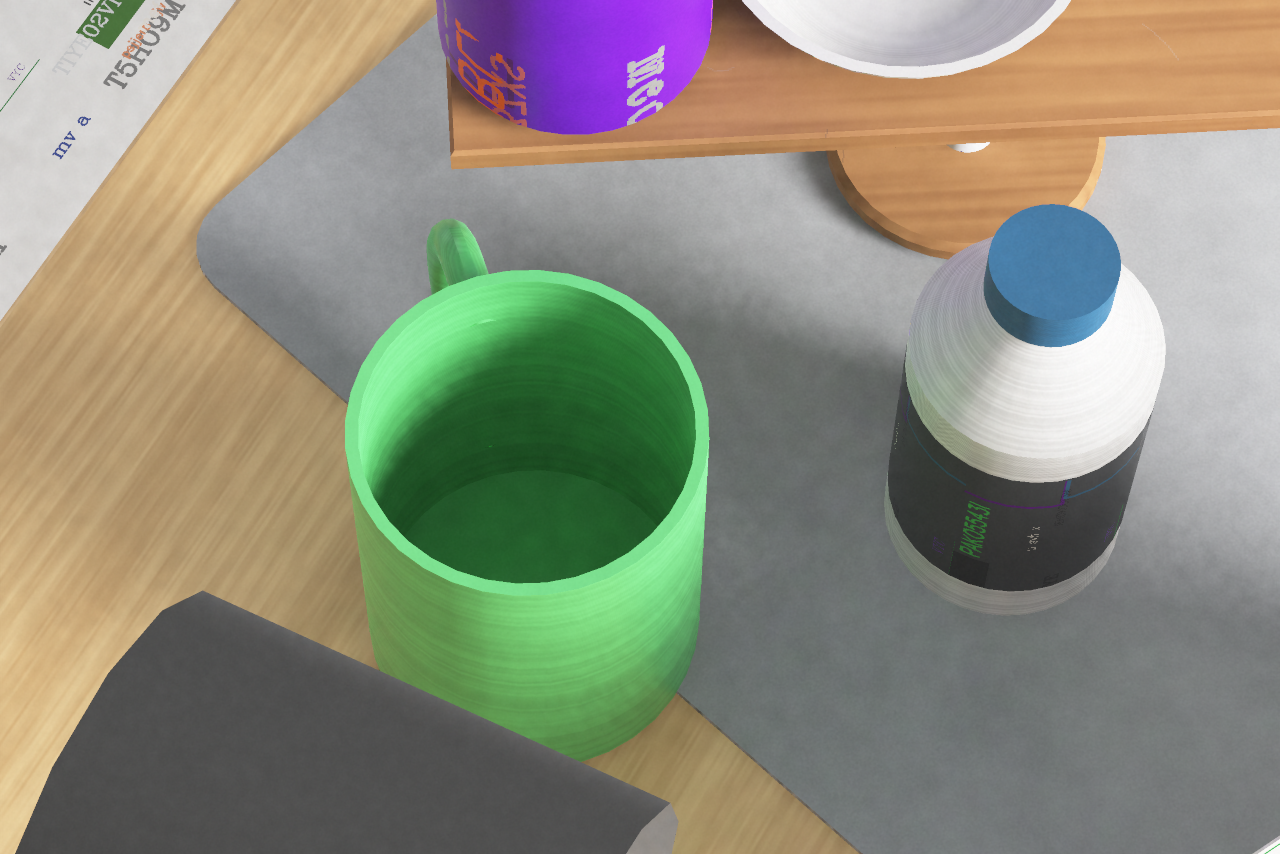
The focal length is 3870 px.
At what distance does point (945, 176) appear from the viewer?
3.356 ft

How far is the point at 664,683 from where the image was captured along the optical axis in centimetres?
94.8

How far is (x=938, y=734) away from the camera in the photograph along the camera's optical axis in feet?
3.150

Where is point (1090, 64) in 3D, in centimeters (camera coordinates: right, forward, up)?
(10.9, 93.4, 8.8)

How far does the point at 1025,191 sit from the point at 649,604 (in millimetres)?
192

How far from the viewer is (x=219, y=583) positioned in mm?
979

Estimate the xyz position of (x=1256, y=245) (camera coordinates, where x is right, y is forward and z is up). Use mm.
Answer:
(163, 1024, 48)

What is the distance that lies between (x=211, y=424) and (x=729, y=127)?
16.7 centimetres

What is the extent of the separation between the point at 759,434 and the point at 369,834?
18.94 inches

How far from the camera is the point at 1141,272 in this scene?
1020 millimetres

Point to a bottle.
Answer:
(1022,414)

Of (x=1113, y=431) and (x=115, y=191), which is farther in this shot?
(x=115, y=191)

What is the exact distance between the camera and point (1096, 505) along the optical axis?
92.9cm

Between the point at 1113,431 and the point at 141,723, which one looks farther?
the point at 1113,431

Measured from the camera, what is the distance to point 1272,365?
3.305 feet

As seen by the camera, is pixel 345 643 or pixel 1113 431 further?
pixel 345 643

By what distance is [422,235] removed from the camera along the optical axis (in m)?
1.023

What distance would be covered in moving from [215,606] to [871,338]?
473 mm
